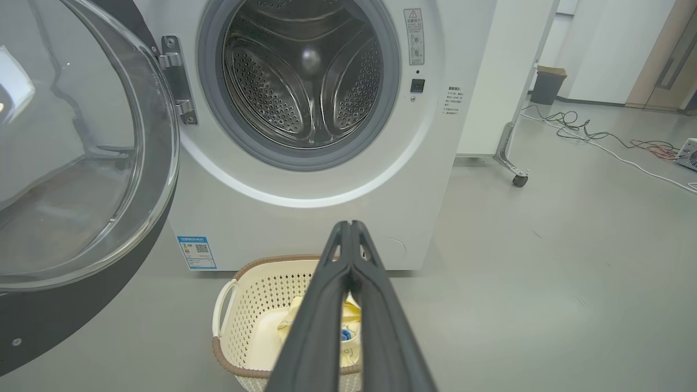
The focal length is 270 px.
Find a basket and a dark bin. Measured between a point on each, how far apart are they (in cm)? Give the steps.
Basket: at (272, 281), depth: about 56.8 cm
Dark bin: at (550, 75), depth: about 267.5 cm
Difference across the image: about 265.7 cm
Depth difference = 267.5 - 56.8 = 210.7 cm
Distance = sqrt(difference across the image^2 + depth difference^2) = sqrt(265.7^2 + 210.7^2) = 339.1 cm
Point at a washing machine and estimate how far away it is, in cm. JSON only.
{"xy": [349, 162], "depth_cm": 53.7}
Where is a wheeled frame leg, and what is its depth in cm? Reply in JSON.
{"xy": [521, 177], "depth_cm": 114.8}
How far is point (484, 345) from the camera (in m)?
0.558
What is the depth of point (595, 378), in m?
0.501
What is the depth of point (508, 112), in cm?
117.7
